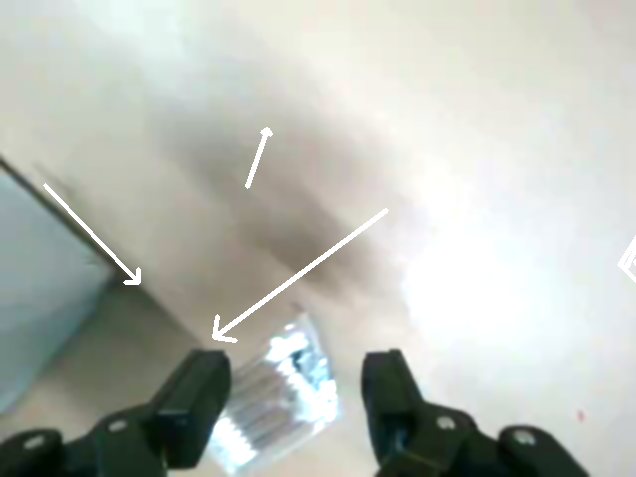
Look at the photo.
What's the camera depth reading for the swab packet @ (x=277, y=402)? 271 mm
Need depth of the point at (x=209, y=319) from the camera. 265 mm
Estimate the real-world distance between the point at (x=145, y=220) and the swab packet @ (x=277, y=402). 156 mm
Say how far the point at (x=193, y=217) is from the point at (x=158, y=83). 88 mm
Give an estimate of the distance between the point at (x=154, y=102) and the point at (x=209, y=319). 148 mm
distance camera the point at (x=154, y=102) 247 mm
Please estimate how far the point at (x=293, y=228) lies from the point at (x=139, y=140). 116 mm
